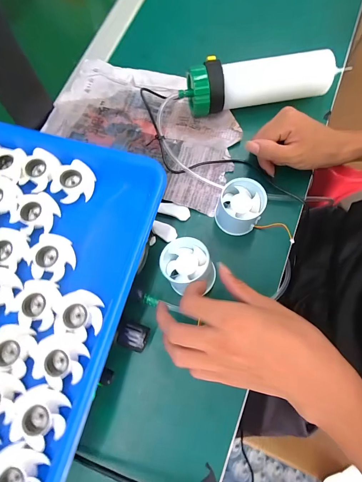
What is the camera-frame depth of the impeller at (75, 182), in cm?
27.8
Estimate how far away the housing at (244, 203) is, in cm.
31.8
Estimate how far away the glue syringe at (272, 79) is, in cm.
36.0
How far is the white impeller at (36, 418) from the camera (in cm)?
22.0
